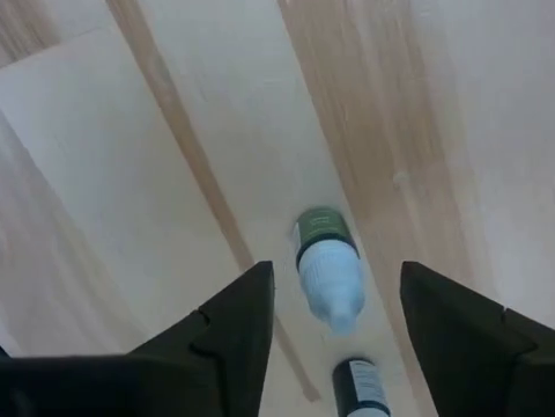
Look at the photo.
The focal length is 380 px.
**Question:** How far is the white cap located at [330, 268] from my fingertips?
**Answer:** Measured at the fingertips, my distance to the white cap located at [330, 268] is 0.3 inches.

